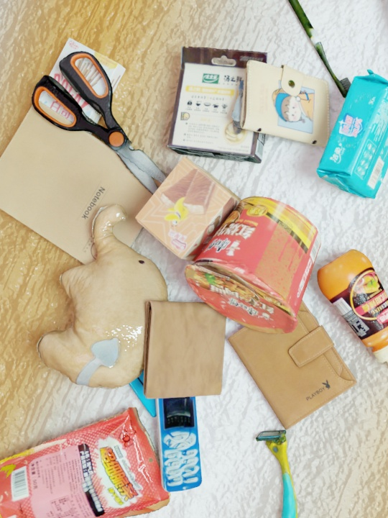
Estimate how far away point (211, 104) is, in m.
0.788
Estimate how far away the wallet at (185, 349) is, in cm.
79.1
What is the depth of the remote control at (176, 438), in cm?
80.5
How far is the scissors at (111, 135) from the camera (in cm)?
84.3
